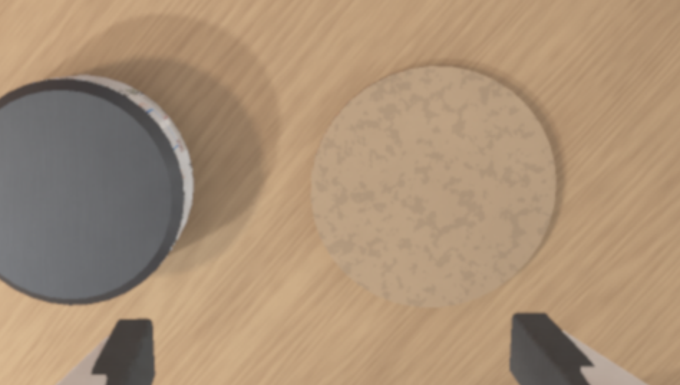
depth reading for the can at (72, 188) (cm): 26.6
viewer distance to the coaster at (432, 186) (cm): 30.7
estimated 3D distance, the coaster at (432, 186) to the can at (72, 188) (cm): 14.0
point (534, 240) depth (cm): 31.4
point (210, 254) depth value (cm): 31.0
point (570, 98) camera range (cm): 30.8
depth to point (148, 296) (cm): 31.1
